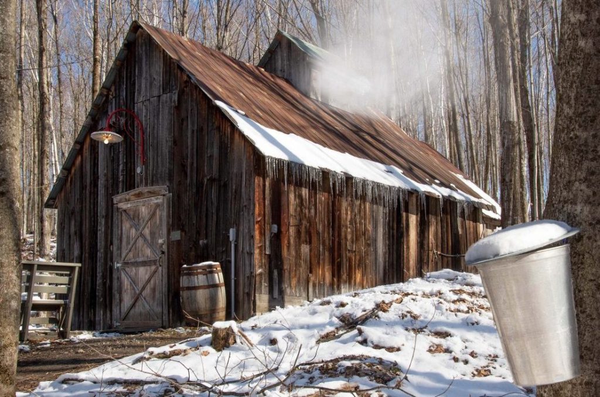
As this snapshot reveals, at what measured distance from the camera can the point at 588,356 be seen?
333cm

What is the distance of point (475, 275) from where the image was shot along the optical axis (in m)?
9.21

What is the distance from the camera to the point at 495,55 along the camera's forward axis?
39.4 feet

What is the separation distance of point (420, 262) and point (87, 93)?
28.2 m

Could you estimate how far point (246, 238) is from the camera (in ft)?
32.0

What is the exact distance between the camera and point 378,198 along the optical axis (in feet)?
42.2

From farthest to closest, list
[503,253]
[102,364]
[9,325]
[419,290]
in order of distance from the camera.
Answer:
[419,290] > [102,364] > [9,325] > [503,253]

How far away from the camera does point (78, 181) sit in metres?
12.9

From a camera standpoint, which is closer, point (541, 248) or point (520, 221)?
point (541, 248)

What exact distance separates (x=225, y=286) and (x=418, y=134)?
30.3m

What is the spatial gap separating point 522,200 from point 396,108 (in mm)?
22575

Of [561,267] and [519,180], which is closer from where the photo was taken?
[561,267]

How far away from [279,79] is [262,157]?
6.97 m

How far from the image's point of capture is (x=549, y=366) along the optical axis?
10.1 feet

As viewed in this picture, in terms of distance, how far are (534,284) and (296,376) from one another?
2.68 meters

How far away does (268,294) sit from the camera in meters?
9.81

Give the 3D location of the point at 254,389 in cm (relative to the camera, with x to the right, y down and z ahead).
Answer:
(-36, 149, 462)

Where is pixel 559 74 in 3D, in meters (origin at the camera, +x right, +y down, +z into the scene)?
(1.67, -0.80, 3.80)

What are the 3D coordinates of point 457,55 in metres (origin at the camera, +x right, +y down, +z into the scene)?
(8.63, -7.86, 32.44)

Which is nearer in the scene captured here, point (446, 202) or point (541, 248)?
point (541, 248)

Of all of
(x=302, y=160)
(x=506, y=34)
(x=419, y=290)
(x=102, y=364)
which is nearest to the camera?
(x=102, y=364)

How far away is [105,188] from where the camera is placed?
12250mm

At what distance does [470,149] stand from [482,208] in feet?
41.2
